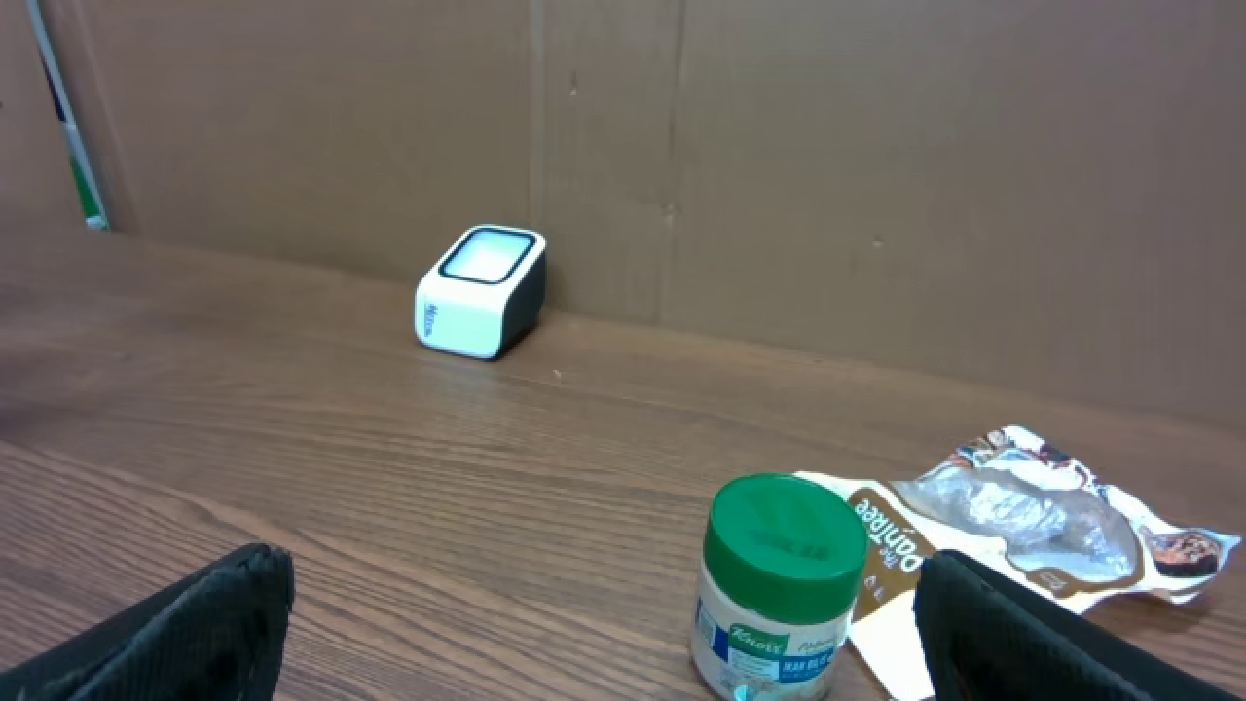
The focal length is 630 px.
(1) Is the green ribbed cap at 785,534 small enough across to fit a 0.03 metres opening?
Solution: No
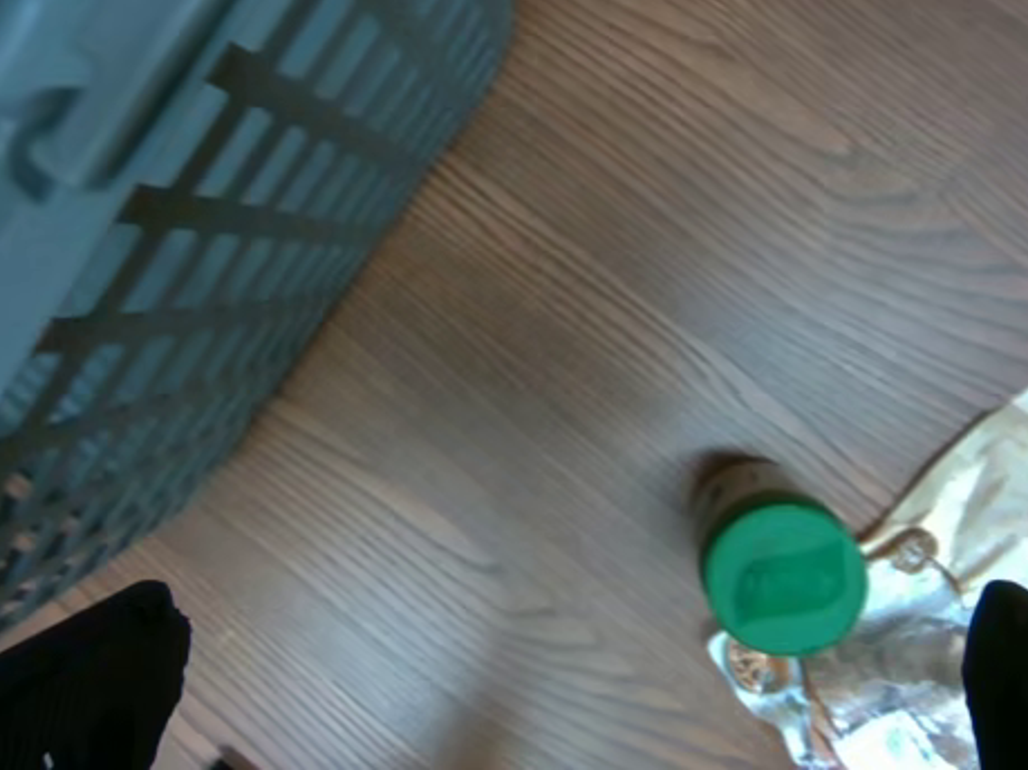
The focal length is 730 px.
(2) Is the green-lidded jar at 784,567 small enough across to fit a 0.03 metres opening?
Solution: No
